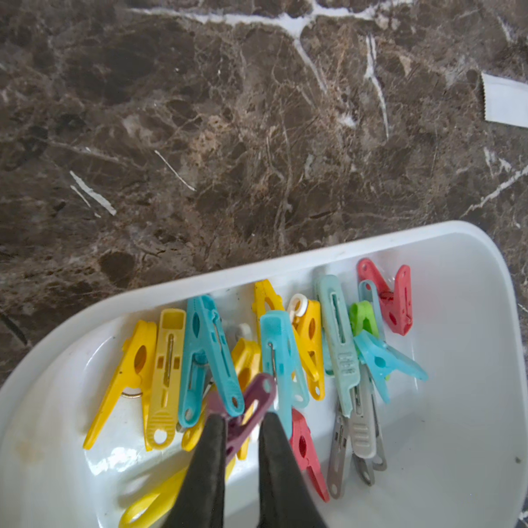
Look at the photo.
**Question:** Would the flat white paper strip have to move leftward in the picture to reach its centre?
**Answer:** yes

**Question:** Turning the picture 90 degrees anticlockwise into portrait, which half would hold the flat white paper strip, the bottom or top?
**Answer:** top

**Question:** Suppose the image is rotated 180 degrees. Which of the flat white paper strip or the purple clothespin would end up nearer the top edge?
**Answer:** the purple clothespin

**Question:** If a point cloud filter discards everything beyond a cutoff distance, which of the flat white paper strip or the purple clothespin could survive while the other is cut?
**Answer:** the purple clothespin

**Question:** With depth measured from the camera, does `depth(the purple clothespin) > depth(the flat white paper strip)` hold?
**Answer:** no

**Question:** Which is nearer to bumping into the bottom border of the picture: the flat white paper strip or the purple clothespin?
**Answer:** the purple clothespin

